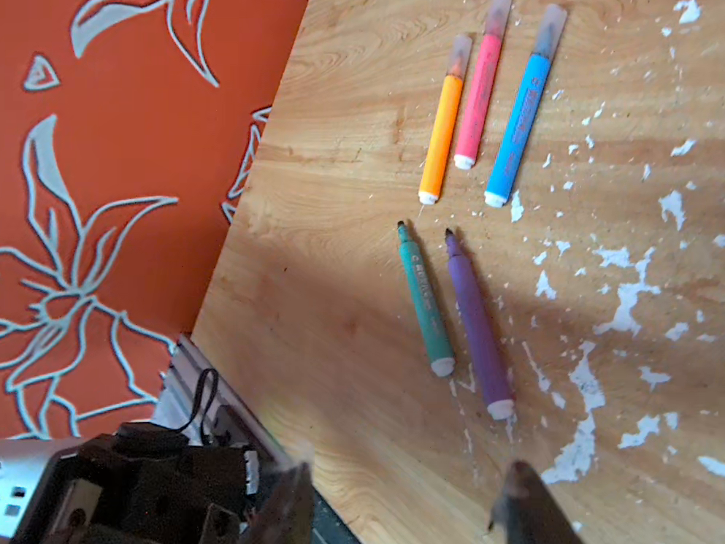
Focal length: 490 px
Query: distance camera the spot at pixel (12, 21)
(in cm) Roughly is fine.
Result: 57 cm.
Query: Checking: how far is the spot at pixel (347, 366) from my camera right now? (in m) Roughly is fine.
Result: 0.41 m.
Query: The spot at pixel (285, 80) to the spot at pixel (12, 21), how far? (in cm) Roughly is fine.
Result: 31 cm.
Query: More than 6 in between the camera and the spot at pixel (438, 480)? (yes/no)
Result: Yes.
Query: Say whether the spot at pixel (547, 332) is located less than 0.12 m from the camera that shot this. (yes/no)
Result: No.
